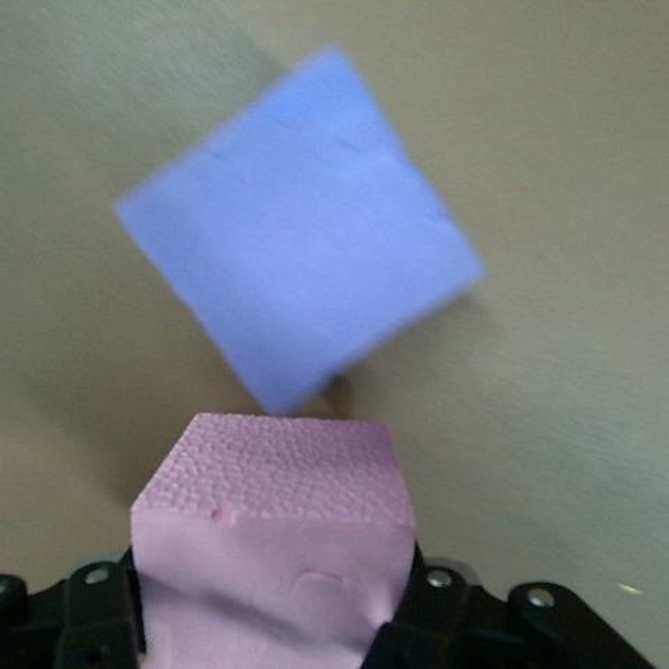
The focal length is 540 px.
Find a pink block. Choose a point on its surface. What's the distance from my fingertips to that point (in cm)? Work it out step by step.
Where the fingertips would meet: pixel (282, 544), depth: about 16.4 cm
Pink block: pixel (273, 523), depth: about 10.9 cm
Ahead = object depth - fingertip depth = 10.9 - 16.4 = -5.5 cm
Right of the fingertips: about 0.2 cm
Down from the fingertips: about -2.5 cm
Total distance = sqrt(ahead^2 + right^2 + down^2) = sqrt((-5.5)^2 + 0.2^2 + (-2.5)^2) = 6.0 cm
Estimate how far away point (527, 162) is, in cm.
16.8
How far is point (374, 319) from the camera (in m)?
0.120
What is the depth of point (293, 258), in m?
0.118
